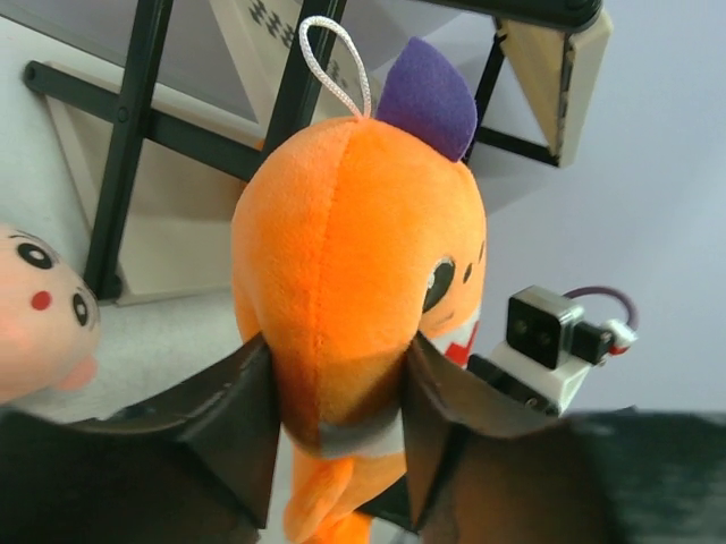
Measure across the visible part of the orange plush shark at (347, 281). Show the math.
Physical size ≈ 7.9 cm
Edges: (233, 281), (483, 281)
Apparent size = 483 − 233 = 250 px
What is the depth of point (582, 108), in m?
0.374
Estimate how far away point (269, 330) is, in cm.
11.4
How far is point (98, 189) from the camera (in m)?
0.409
